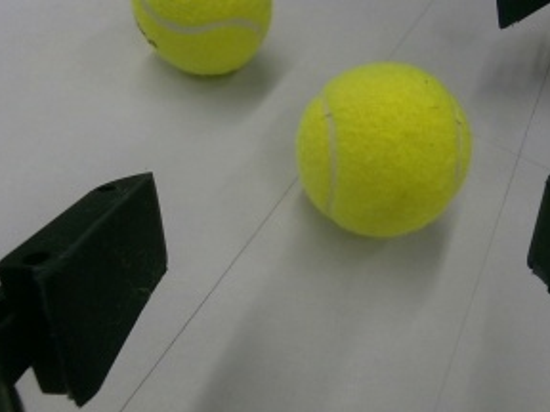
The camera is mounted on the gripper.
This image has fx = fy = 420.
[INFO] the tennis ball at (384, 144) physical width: 6 centimetres
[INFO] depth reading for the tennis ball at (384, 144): 13 centimetres
